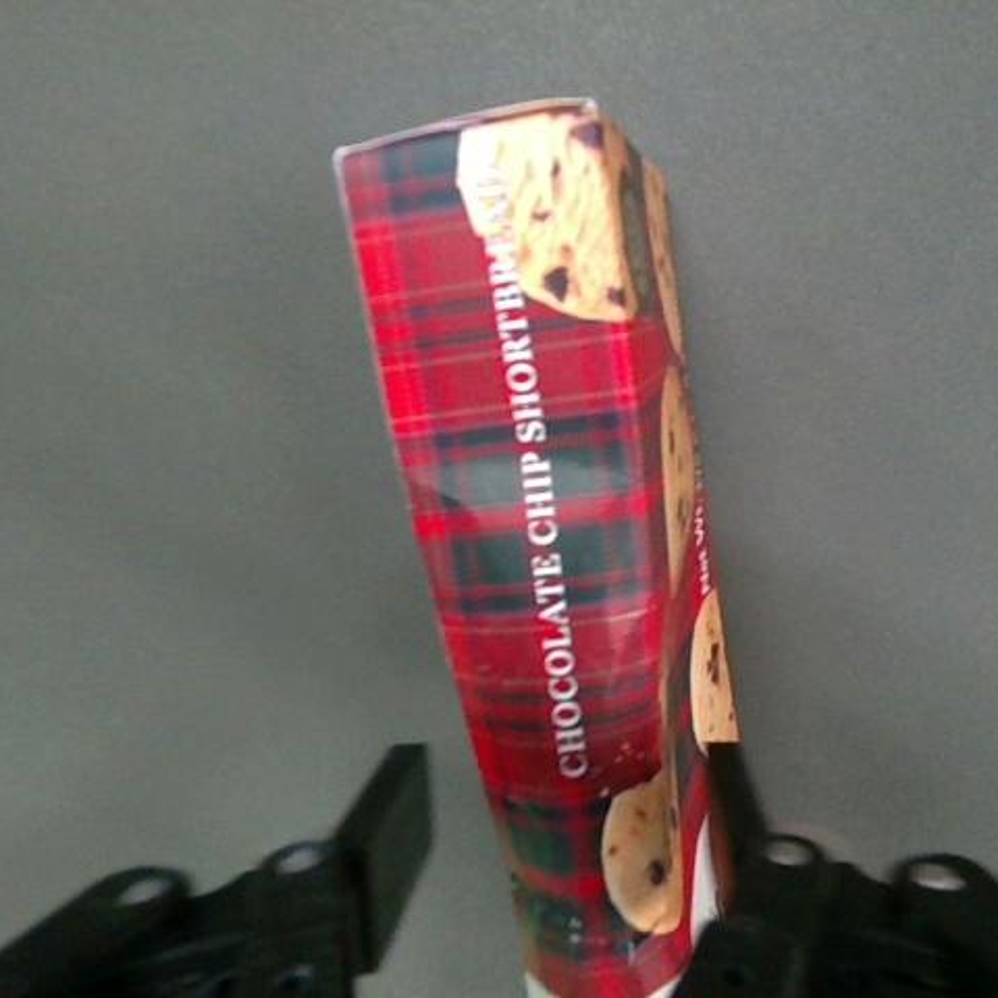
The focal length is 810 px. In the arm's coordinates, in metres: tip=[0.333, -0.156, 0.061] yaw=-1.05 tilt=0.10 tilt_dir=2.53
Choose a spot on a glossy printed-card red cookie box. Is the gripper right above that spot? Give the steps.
Glossy printed-card red cookie box: at (570, 562)
Where the gripper would land: (557, 768)
Error right in the picture: about 0.008 m
Error up in the picture: about 0.052 m
Picture right, in the arm's axes = (cos(yaw), sin(yaw)) = (cos(-1.05), sin(-1.05)) = (0.498, -0.867)
Picture up, in the arm's axes = (-sin(yaw), cos(yaw)) = (0.867, 0.498)
Move = error right * picture right + error up * picture up = 0.008 * (0.498, -0.867) + 0.052 * (0.867, 0.498) = (0.049, 0.019) m
Goal = tip + move = (0.333, -0.156) + (0.049, 0.019) = (0.382, -0.137) m
Length of the move = sqrt(0.049^2 + 0.019^2) = 0.053 m
Lined up (within 0.02 m)? 0.053 >= 0.02, so no
